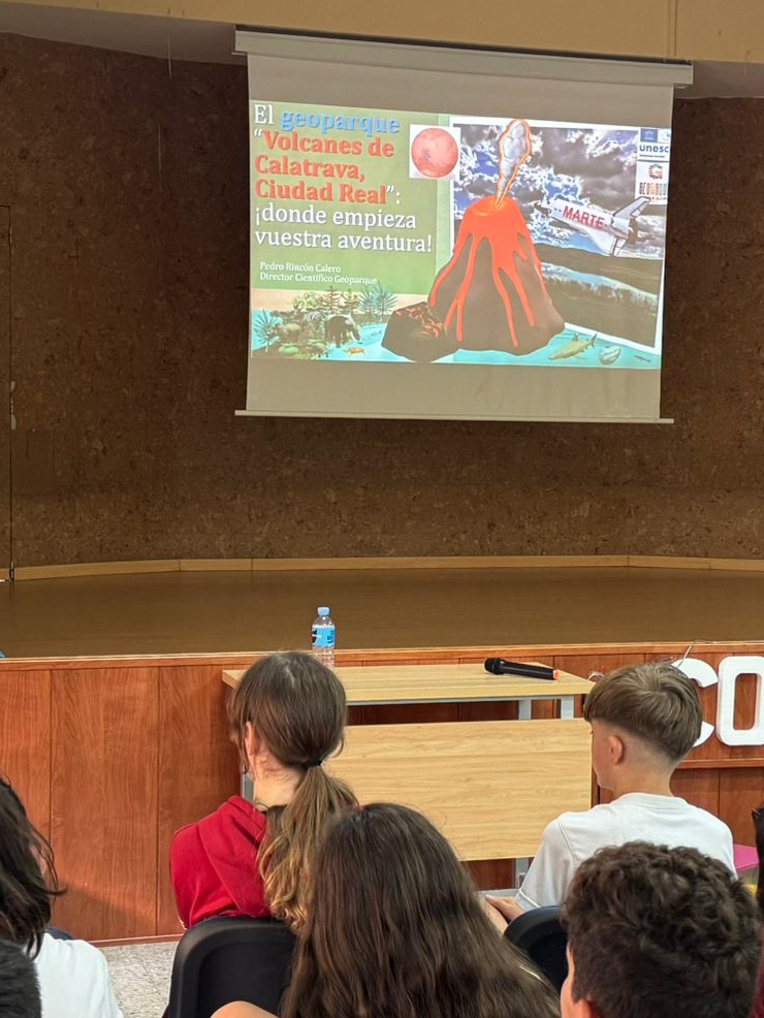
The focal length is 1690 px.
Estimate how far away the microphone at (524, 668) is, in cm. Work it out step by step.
Opposite edges: (483, 665), (556, 675)
Real size across the view ≈ 21.2 cm
Size in the image = √((556 - 483)² + (675 - 665)²) = 74 px
Depth = focal length · real size / size in the image = 1690 · 21.2 / 74 = 484.2 cm
